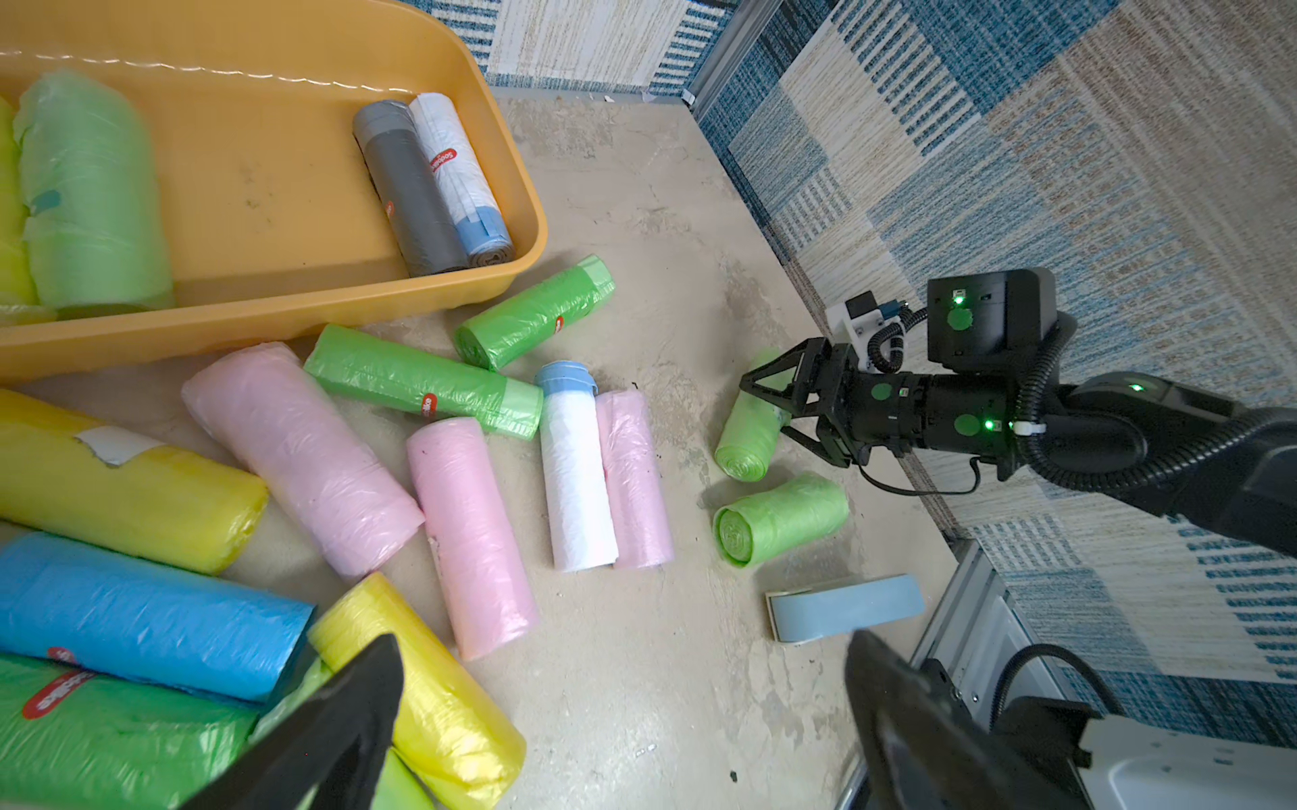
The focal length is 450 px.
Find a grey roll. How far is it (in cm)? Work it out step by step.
Pixel: (425, 231)
Endpoints: (381, 201), (434, 179)
Size in the image = sqrt((434 - 381)^2 + (201 - 179)^2) = 57 px
Physical size ≈ 4.3 cm
Distance from the camera = focal length * physical size / size in the image = 450 * 4.3 / 57 = 33.9 cm
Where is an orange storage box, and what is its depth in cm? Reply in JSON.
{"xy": [250, 79], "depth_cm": 34.4}
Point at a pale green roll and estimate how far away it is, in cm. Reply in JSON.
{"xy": [772, 521], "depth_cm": 38.5}
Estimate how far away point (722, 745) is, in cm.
34.4
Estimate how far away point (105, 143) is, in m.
0.25
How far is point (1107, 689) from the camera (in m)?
0.44
